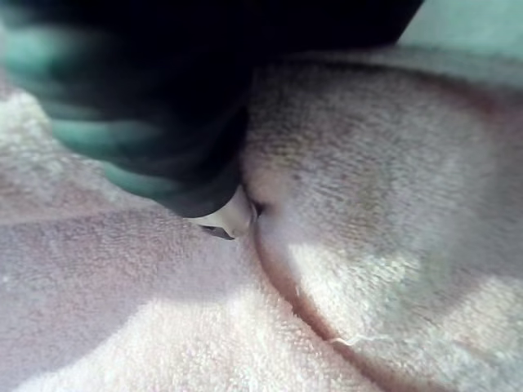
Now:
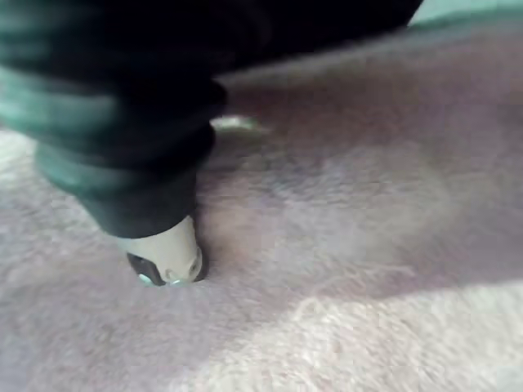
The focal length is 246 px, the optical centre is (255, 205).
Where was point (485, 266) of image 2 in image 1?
out of view
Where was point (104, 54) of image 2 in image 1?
on the gripper
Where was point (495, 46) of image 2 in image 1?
out of view
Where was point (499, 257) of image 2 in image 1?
out of view
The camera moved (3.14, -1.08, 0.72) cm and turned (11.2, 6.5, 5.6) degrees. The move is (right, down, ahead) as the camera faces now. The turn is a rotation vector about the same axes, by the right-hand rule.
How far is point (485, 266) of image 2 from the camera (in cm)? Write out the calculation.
Match in image 1: out of view, so can't triangulate
Depth by eye ≈ 11.4 cm
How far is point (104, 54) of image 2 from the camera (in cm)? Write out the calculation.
Match in image 1: it moves with the camera, so can't triangulate
Depth by eye ≈ 3.9 cm
